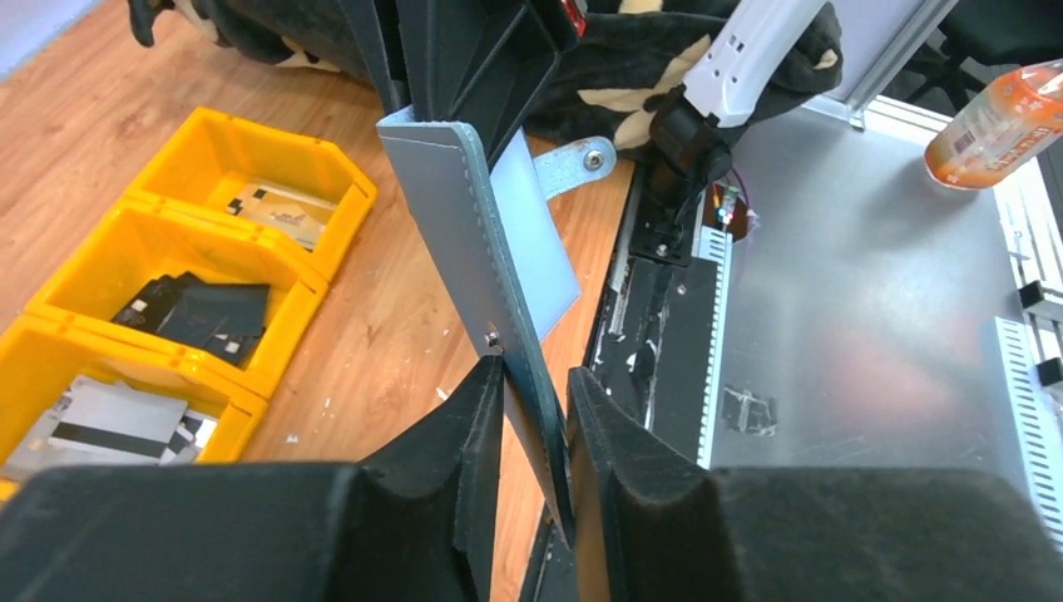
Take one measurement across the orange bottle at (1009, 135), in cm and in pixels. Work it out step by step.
Physical size ≈ 10.2 cm
Endpoints: (979, 94), (1027, 159)
Size in the image = √((1027 - 979)² + (159 - 94)²) = 81 px
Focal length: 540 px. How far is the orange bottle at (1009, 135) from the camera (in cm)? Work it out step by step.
Depth = focal length × physical size / size in the image = 540 × 10.2 / 81 = 68.0 cm
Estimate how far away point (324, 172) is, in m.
0.55
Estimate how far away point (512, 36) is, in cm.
19.2
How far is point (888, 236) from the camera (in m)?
0.69
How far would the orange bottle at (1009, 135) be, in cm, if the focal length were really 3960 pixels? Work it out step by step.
Depth = focal length × physical size / size in the image = 3960 × 10.2 / 81 = 498.7 cm
